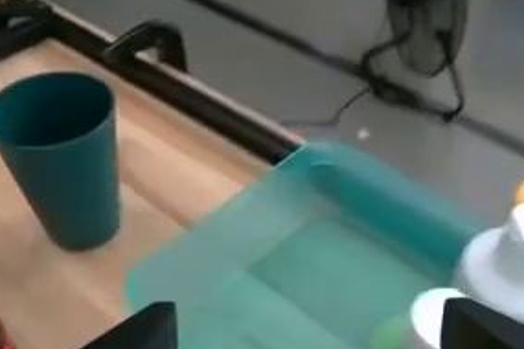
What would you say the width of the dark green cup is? 2.9 in
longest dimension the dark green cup 4.7 in
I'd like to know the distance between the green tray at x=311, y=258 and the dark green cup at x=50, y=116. 8.1 in
